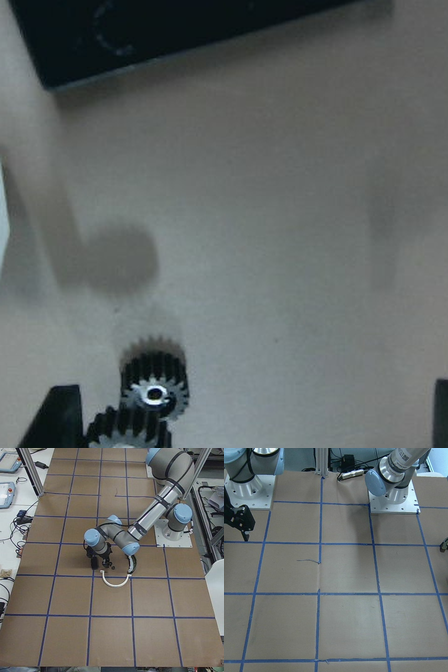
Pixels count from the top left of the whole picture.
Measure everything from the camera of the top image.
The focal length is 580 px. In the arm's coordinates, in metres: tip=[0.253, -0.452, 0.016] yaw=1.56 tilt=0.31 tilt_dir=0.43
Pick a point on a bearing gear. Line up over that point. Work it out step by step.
Bearing gear: pixel (139, 430)
Where the gripper would land: (237, 336)
Offset right in the picture ≈ -0.032 m
Offset up in the picture ≈ -0.013 m
Picture right, in the arm's axes = (cos(yaw), sin(yaw)) = (cos(1.56), sin(1.56)) = (0.011, 1.000)
Picture up, in the arm's axes = (-sin(yaw), cos(yaw)) = (-1.000, 0.011)
Move = offset right * picture right + offset up * picture up = -0.032 * (0.011, 1.000) + (-0.013) * (-1.000, 0.011) = (0.013, -0.032) m
Target = tip + move = (0.253, -0.452) + (0.013, -0.032) = (0.266, -0.484) m
Distance to move = sqrt(0.013^2 + (-0.032)^2) = 0.035 m
Lined up already (within 0.02 m)? 0.035 >= 0.02, so no
